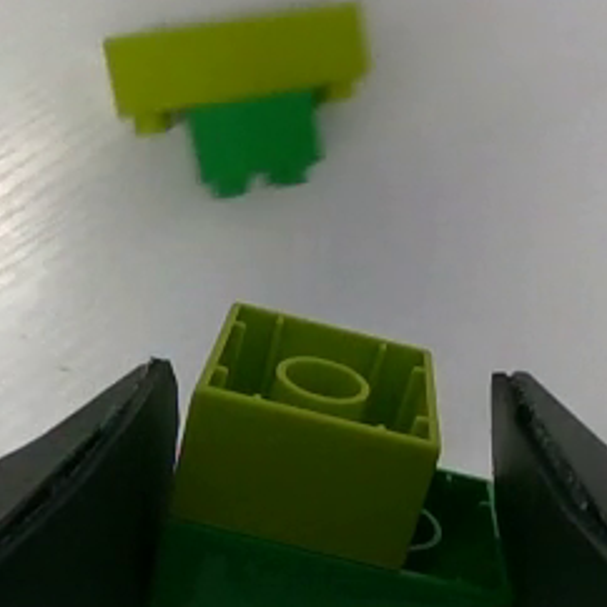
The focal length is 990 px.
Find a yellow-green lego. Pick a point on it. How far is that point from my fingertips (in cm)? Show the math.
Where the fingertips would meet: at (333, 386), depth: about 14.9 cm
Yellow-green lego: at (166, 73), depth: about 23.2 cm
Forward = object depth - fingertip depth = 23.2 - 14.9 = 8.3 cm
Right of the fingertips: about -4.3 cm
Down from the fingertips: about -6.4 cm
Total distance = sqrt(forward^2 + right^2 + down^2) = sqrt(8.3^2 + (-4.3)^2 + (-6.4)^2) = 11.3 cm
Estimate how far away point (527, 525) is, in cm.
11.8
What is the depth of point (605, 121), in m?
0.294
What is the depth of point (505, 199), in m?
0.290
